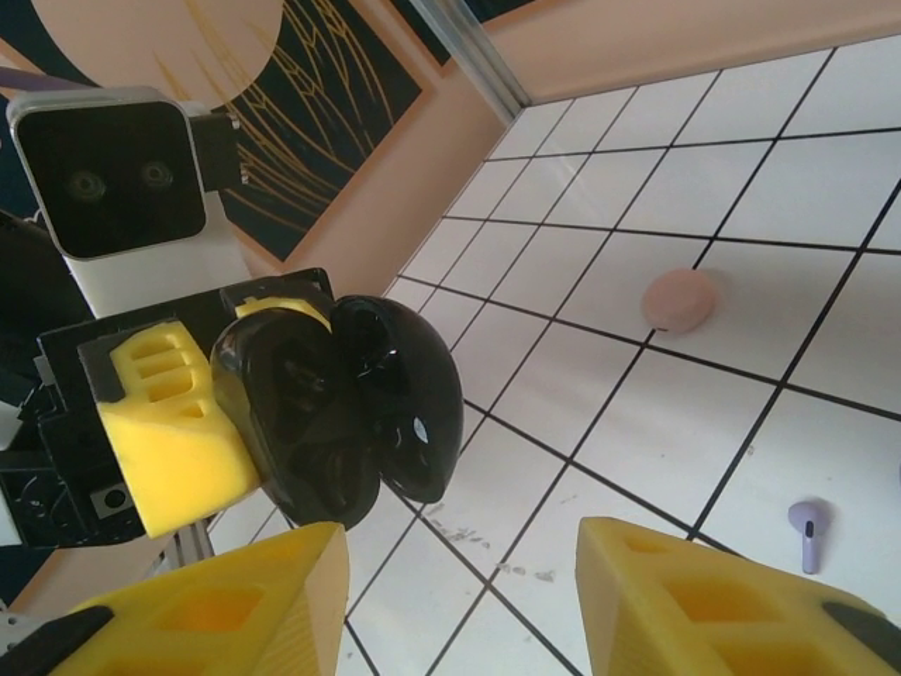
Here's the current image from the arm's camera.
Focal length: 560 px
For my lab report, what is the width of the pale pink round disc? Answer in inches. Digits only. 2.1
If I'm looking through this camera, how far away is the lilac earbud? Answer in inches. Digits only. 10.2
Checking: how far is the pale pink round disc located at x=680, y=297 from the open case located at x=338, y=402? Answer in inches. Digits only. 13.0
